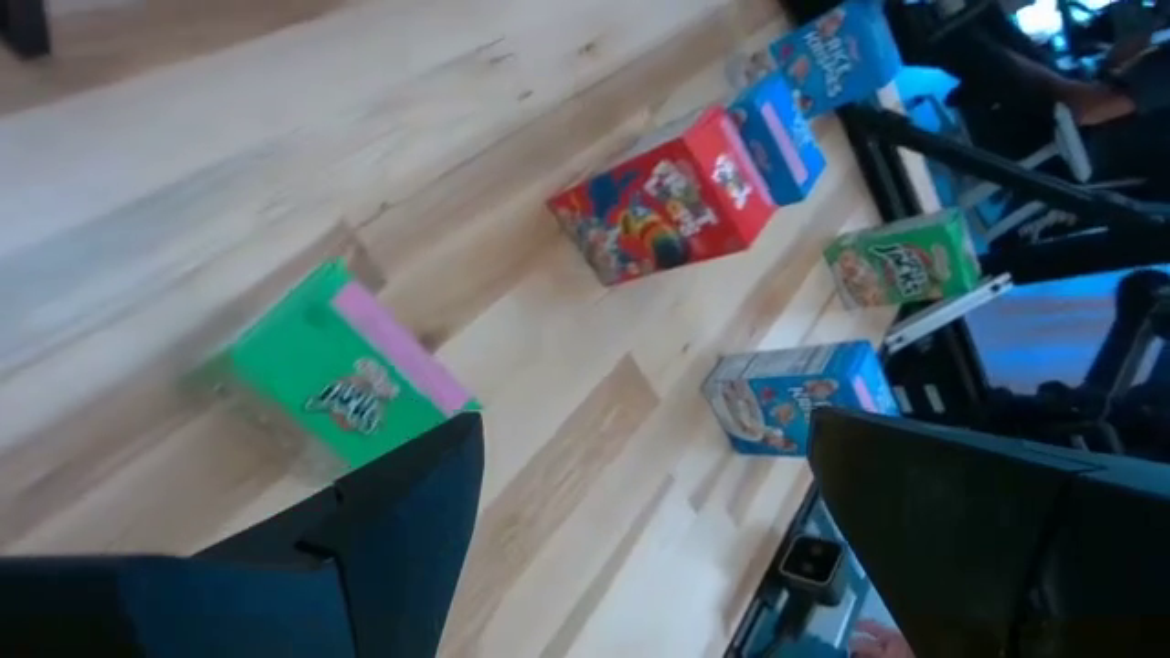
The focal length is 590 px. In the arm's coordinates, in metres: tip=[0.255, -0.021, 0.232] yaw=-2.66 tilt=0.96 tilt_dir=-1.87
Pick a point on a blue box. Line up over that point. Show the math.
Blue box: at (765, 386)
Going straight down, the gripper lands at: (255, 476)
Error right in the picture: about 0.307 m
Error up in the picture: about 0.071 m
Picture right, in the arm's axes = (cos(yaw), sin(yaw)) = (cos(-2.66), sin(-2.66)) = (-0.886, -0.463)
Picture up, in the arm's axes = (-sin(yaw), cos(yaw)) = (0.463, -0.886)
Move = error right * picture right + error up * picture up = 0.307 * (-0.886, -0.463) + 0.071 * (0.463, -0.886) = (-0.239, -0.205) m
Target = tip + move = (0.255, -0.021) + (-0.239, -0.205) = (0.016, -0.226) m
Length of the move = sqrt((-0.239)^2 + (-0.205)^2) = 0.315 m
Already lined up (within 0.02 m)? 0.315 >= 0.02, so no
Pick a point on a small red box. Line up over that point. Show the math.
Small red box: at (677, 209)
Going straight down, the gripper lands at: (255, 476)
Error right in the picture: about 0.163 m
Error up in the picture: about 0.148 m
Picture right, in the arm's axes = (cos(yaw), sin(yaw)) = (cos(-2.66), sin(-2.66)) = (-0.886, -0.463)
Picture up, in the arm's axes = (-sin(yaw), cos(yaw)) = (0.463, -0.886)
Move = error right * picture right + error up * picture up = 0.163 * (-0.886, -0.463) + 0.148 * (0.463, -0.886) = (-0.076, -0.207) m
Target = tip + move = (0.255, -0.021) + (-0.076, -0.207) = (0.179, -0.228) m
Length of the move = sqrt((-0.076)^2 + (-0.207)^2) = 0.221 m
Already lined up (within 0.02 m)? 0.221 >= 0.02, so no
